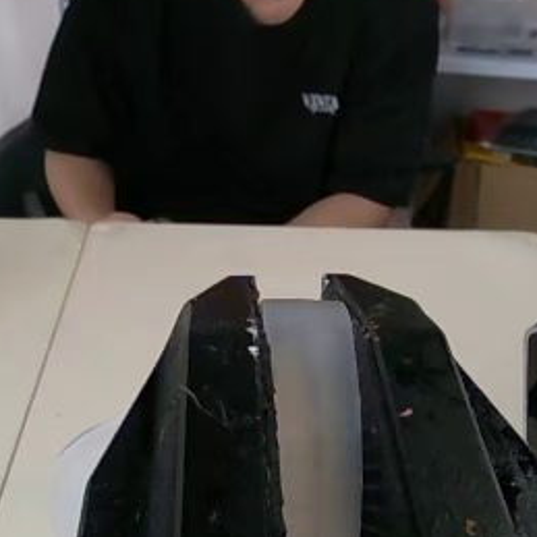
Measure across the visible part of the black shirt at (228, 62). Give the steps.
True size ≈ 45.6 cm
Edge pixels: (51, 54), (434, 73)
Size in the image = √((434 − 51)² + (73 − 54)²) = 383 px
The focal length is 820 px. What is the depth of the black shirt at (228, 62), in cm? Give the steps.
Distance = focal length × true size ÷ size in the image = 820 × 45.6 ÷ 383 = 97.6 cm
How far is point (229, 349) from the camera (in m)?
0.08
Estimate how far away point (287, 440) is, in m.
0.08
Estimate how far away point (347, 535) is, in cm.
7.8
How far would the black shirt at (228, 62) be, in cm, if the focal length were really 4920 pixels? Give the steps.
Distance = focal length × true size ÷ size in the image = 4920 × 45.6 ÷ 383 = 585.8 cm
